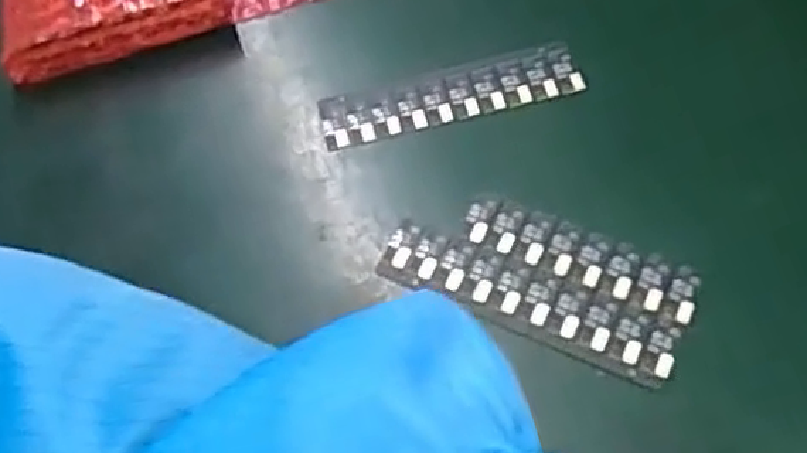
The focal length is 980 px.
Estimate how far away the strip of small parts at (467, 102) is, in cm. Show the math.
Edge pixels: (319, 128), (576, 65)
True span ≈ 10.1 cm
Apparent span = √((576 - 319)² + (128 - 65)²) = 265 px
Distance = focal length × true span / apparent span = 980 × 10.1 / 265 = 37.4 cm
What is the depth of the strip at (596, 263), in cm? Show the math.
Edge pixels: (466, 212), (696, 301)
True span ≈ 8.3 cm
Apparent span = √((696 - 466)² + (301 - 212)²) = 247 px
Distance = focal length × true span / apparent span = 980 × 8.3 / 247 = 32.9 cm
